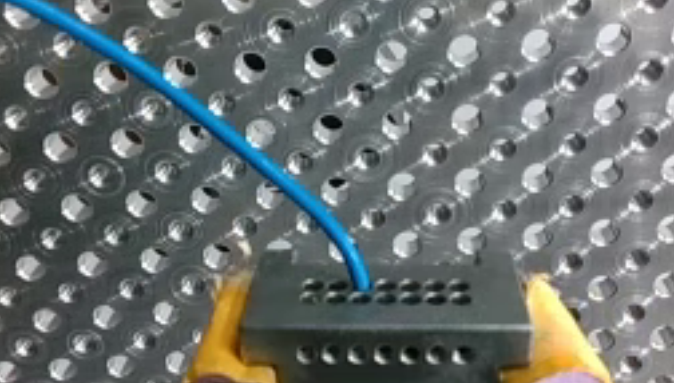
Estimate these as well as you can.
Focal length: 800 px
What is the depth value of the surface at (167, 186) in meters?
Answer: approximately 0.25 m
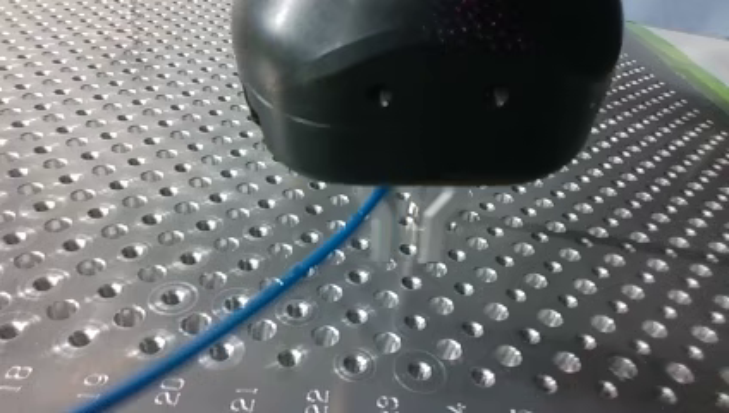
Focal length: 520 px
What is the depth value of the surface at (188, 150) in meters?
Answer: approximately 0.25 m
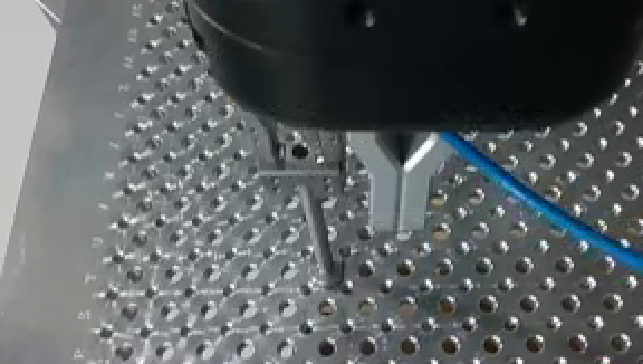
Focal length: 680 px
What is the depth value of the surface at (48, 117) in meters?
Answer: approximately 0.41 m
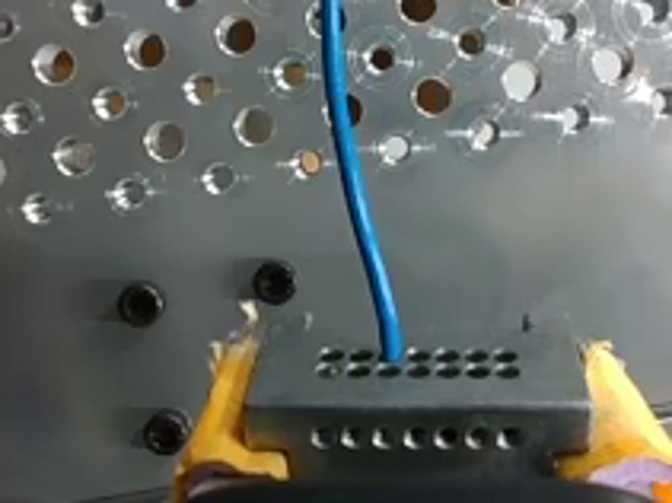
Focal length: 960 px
What is the depth value of the surface at (638, 272) in meters?
Answer: approximately 0.21 m
